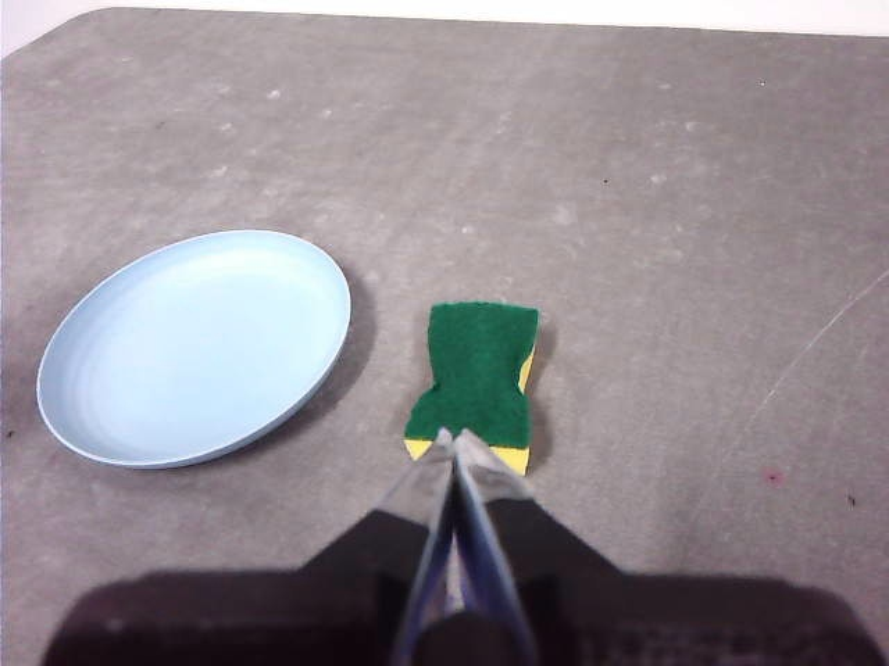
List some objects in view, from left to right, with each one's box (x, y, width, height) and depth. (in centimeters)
light blue plate: [38, 230, 312, 238], 42.1 cm
green yellow sponge: [404, 302, 134, 173], 35.7 cm

